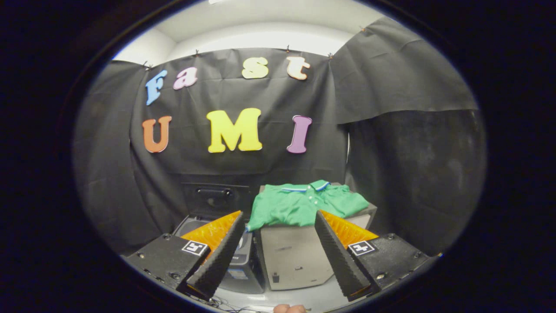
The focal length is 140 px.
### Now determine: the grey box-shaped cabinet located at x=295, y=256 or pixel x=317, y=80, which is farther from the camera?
pixel x=317, y=80

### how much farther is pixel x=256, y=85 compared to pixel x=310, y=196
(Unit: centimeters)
38.0

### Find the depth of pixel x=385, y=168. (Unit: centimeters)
61.6

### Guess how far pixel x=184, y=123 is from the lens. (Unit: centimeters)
76.8

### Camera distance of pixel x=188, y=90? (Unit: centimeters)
72.0

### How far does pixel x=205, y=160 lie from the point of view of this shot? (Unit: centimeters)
84.7

